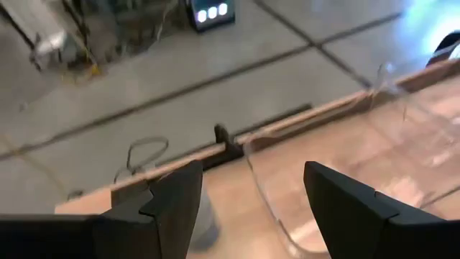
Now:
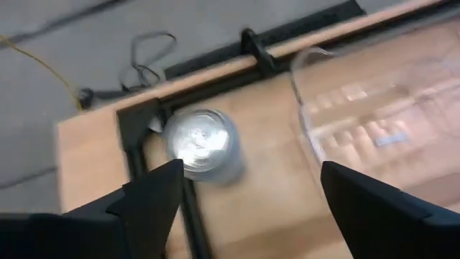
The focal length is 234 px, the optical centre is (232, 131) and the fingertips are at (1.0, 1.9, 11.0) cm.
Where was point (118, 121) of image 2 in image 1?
[111, 199]
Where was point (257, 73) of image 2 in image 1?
[227, 155]
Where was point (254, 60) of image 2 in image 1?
[224, 147]
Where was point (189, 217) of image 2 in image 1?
out of view
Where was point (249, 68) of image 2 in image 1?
[220, 153]
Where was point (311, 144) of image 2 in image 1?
[270, 208]
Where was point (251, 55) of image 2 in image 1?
[223, 143]
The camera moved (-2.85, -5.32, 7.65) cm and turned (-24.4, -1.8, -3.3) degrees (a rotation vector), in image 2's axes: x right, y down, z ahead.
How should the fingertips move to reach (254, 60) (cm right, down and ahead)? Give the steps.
Match in image 1: (224, 147)
Lens distortion: small
Without the rotation = (224, 147) rotated by (24.4, 1.8, 3.3) degrees = (233, 43)
Parallax in x = 233 - 254 = -21 px
Pixels from centre = 233 - 232 = 1 px
Depth = (focal length * move right - pixels from centre * move ahead) / parallax = (234 * (-2.85) - 1 * 7.65) / (-21) = (-666.9 - 7.65) / (-21) = -674.55 / (-21) = 32.1 cm
Right of the camera = (x - centre x) * depth / focal length = (254 - 232) * 32.1 / 234 = 3.0 cm
Down from the camera = (y - centre y) * depth / focal length = (60 - 131) * 32.1 / 234 = -9.7 cm
From the fingertips = (right, down, depth) - fingertips = (3.0, -9.7, 32.1) - (1.0, 1.9, 11.0) = (2.0, -11.6, 21.1) cm
Would the fingertips close on that exact spot? no
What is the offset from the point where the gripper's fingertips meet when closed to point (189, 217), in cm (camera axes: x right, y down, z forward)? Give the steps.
Match in image 1: out of view, so can't triangulate
Estimated depth ~ 28.4 cm
Right of the camera = (x - centre x) * depth / focal length = (189 - 232) * 28.4 / 234 = -5.2 cm
Down from the camera = (y - centre y) * depth / focal length = (217 - 131) * 28.4 / 234 = 10.4 cm
From the fingertips = (right, down, depth) - fingertips = (-5.2, 10.4, 28.4) - (1.0, 1.9, 11.0) = (-6.2, 8.5, 17.4) cm
Would the fingertips close on that exact spot? no
